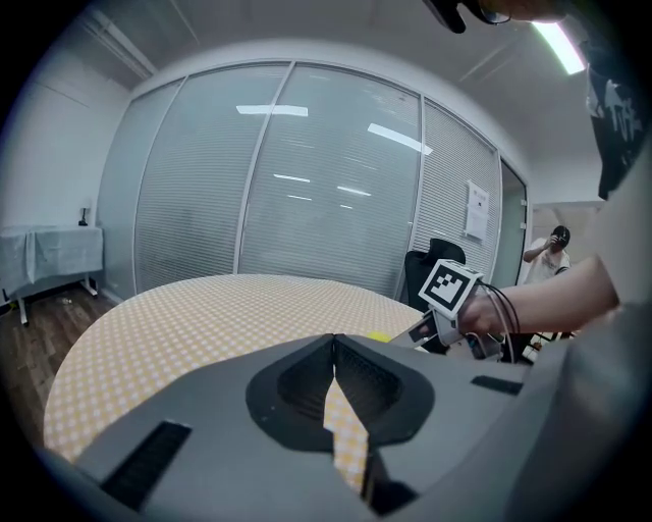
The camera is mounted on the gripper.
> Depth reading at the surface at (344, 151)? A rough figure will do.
It's 845 mm away.
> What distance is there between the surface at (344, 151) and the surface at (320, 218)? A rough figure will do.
It's about 465 mm.
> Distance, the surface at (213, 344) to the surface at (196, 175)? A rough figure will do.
It comes to 1110 mm.
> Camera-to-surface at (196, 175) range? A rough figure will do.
Close to 753 mm.
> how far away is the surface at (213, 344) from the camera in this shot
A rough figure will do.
Close to 228 mm.
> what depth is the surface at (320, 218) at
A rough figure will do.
The surface at (320, 218) sits about 890 mm away.
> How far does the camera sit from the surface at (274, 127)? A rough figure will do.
It's about 775 mm away.
